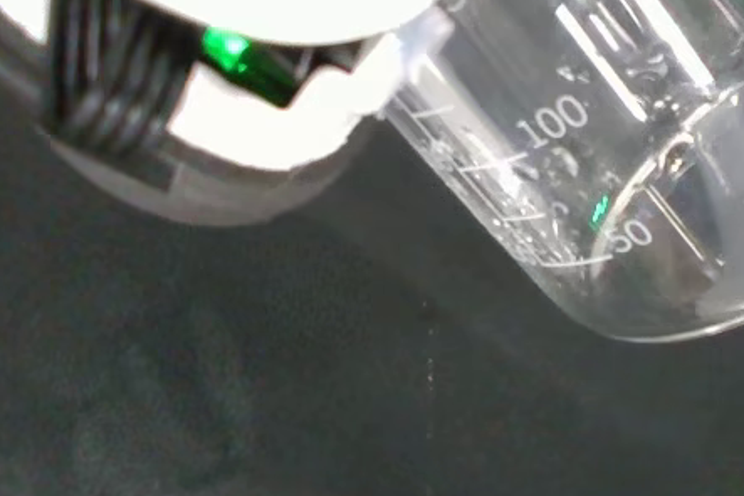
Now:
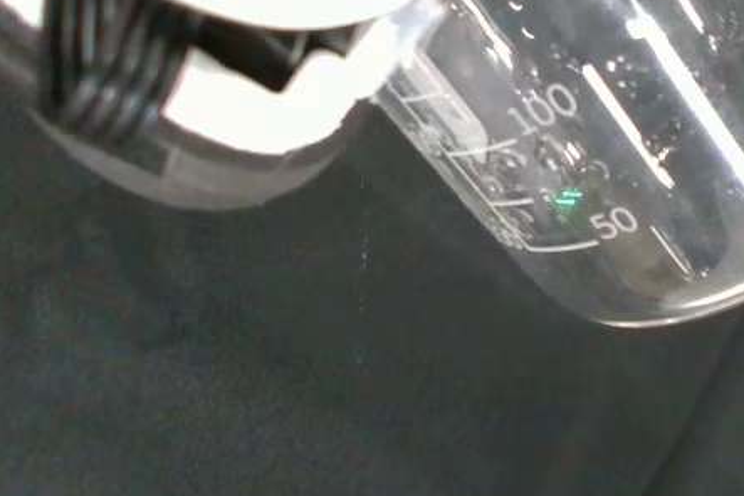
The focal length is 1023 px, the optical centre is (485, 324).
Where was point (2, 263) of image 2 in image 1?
[43, 397]
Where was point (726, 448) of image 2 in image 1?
out of view
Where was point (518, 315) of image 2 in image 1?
[605, 438]
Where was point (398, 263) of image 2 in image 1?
[468, 384]
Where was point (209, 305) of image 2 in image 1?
[262, 436]
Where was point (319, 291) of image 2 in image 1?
[382, 418]
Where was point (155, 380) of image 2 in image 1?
out of view
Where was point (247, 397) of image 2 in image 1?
out of view
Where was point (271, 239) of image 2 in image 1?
[327, 363]
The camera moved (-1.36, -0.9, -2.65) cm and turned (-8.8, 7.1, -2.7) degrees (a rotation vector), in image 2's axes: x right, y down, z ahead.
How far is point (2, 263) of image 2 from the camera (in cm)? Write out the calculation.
In image 1: (43, 397)
Lens distortion: small
Without the rotation = (43, 397) rotated by (8.8, -7.1, 2.7) degrees = (-118, 214)
Shift in x = -118 − 2 = -120 px
Pixels from centre = -118 − 485 = -603 px
Depth = (focal length × move right − pixels from centre × move ahead) ÷ shift = (1023 × (-1.36) − (-603) × (-2.65)) ÷ (-120) = (-1391.28 − 1597.95) ÷ (-120) = -2989.23 ÷ (-120) = 24.9 cm
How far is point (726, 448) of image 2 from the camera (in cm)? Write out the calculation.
In image 1: out of view, so can't triangulate
Depth by eye ≈ 40.2 cm
